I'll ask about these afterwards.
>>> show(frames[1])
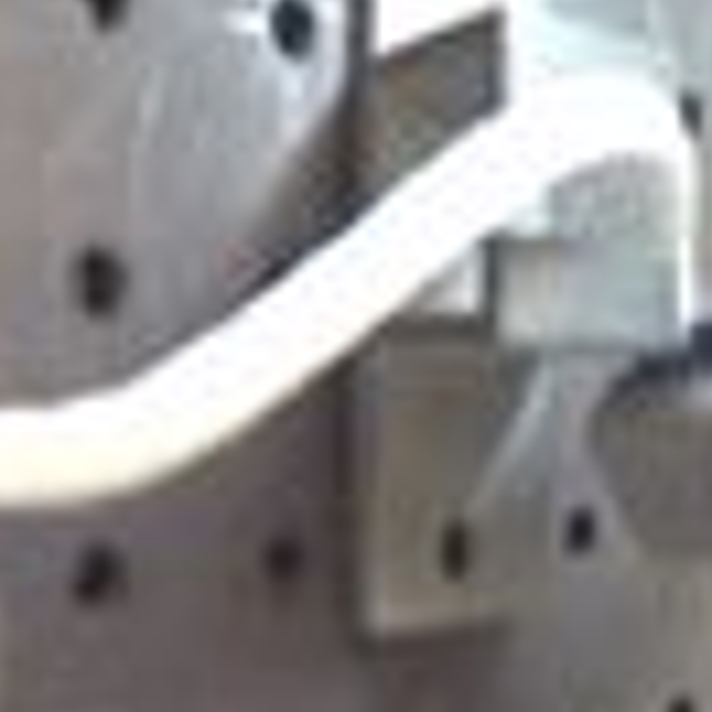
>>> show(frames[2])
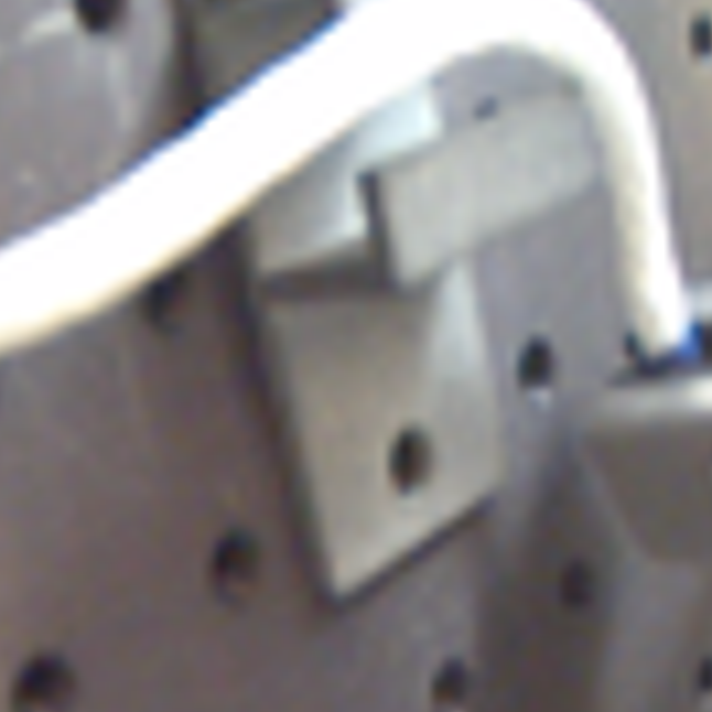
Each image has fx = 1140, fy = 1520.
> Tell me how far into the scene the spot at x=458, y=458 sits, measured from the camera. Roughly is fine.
14 cm
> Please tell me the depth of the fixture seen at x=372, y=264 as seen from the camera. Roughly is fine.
10 cm
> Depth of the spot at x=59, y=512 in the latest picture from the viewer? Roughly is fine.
11 cm
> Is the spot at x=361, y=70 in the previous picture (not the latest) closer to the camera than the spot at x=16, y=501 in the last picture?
No
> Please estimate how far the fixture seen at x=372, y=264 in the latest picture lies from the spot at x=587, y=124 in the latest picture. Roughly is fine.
3 cm
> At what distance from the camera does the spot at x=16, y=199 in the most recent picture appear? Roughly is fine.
11 cm
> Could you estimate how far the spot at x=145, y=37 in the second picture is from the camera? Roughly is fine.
12 cm
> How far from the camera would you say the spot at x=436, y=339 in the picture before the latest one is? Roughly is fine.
12 cm
